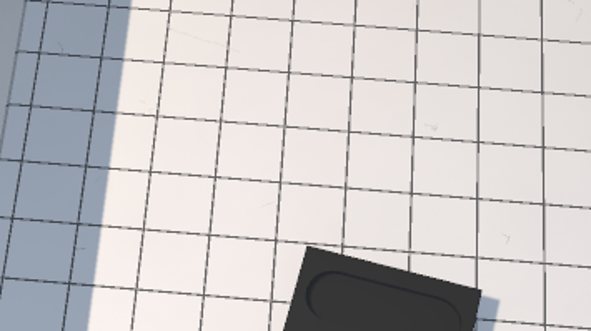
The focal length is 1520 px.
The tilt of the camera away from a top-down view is 30 deg.
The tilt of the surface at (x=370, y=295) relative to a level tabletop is 0 deg.
